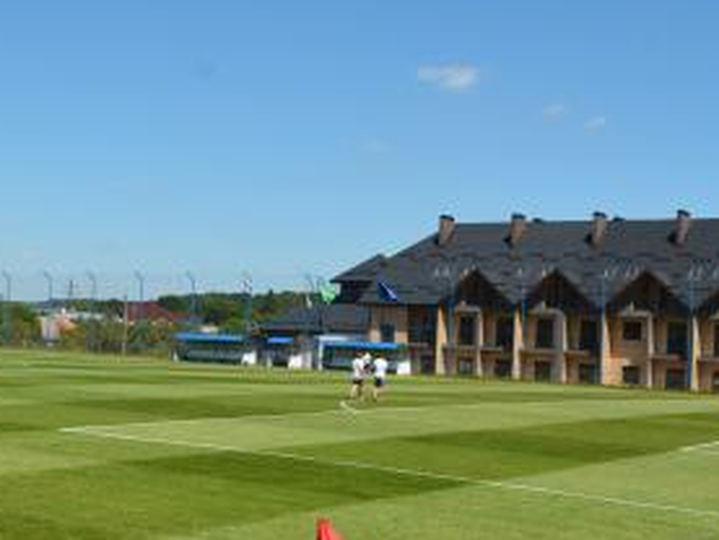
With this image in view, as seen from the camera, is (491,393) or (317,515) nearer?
(317,515)

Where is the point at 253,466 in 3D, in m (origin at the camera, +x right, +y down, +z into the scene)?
(-2.09, 3.86, 22.81)

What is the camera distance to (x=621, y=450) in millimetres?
29947

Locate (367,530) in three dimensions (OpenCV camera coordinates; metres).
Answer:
(0.11, 3.74, 16.69)

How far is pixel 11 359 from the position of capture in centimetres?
7101

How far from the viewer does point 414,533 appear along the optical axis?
1665cm

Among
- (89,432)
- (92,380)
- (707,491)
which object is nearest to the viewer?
(707,491)

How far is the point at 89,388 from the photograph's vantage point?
4272 cm

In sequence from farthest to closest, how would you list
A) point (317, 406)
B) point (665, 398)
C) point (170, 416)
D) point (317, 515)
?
point (665, 398), point (317, 406), point (170, 416), point (317, 515)

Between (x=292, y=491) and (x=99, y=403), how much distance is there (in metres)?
17.2

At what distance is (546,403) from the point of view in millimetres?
48752

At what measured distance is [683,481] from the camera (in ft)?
80.1

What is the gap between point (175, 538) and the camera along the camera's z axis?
1529 cm

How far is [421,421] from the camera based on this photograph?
34.9 meters

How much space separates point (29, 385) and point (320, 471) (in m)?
23.2

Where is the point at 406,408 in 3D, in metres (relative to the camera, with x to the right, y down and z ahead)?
(1.59, 4.82, 40.52)

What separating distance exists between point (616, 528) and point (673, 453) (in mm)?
12640

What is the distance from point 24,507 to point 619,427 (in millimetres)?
24548

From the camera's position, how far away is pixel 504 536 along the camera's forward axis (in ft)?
55.4

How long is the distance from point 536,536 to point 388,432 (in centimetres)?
1412

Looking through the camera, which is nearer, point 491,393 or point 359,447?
point 359,447

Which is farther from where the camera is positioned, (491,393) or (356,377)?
(491,393)

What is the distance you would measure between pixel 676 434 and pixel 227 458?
17.3 metres
